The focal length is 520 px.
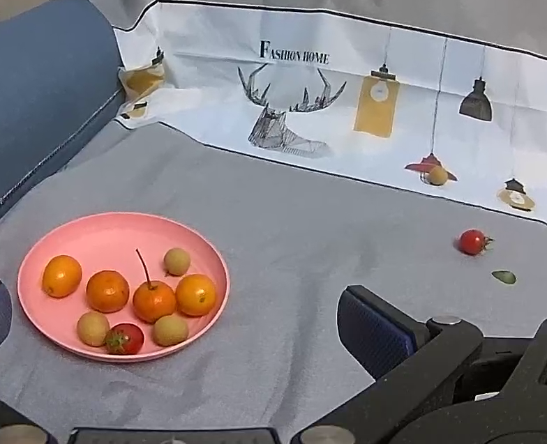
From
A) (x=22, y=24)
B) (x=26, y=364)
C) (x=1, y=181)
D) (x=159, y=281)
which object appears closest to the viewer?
(x=26, y=364)

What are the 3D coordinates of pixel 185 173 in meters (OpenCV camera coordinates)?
(-0.114, -0.063, 0.677)

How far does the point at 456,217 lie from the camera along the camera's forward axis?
26.34 inches

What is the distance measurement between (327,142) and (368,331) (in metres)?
0.678

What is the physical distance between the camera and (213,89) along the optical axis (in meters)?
0.856

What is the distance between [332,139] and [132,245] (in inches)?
14.93

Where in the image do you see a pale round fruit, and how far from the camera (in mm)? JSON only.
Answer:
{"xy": [176, 262], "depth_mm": 515}

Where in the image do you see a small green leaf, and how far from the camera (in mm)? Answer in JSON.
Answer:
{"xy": [503, 275], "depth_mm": 579}

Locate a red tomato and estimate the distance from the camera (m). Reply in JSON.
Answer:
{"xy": [126, 338], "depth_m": 0.414}

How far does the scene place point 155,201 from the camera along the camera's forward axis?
24.43 inches

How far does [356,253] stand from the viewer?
59.1cm

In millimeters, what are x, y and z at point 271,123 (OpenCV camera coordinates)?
(-2, -151, 798)

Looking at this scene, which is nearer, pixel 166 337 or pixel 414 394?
pixel 414 394

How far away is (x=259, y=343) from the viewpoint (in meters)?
0.468

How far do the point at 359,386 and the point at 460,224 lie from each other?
12.12 inches

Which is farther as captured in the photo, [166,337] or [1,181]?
[1,181]

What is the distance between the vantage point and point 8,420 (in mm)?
59

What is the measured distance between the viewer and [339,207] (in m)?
0.661

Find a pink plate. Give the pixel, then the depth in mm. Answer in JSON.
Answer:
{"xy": [111, 235], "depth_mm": 539}

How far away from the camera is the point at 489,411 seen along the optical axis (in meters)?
0.067

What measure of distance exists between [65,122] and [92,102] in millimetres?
80

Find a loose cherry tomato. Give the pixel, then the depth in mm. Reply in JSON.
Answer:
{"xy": [471, 240], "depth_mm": 601}
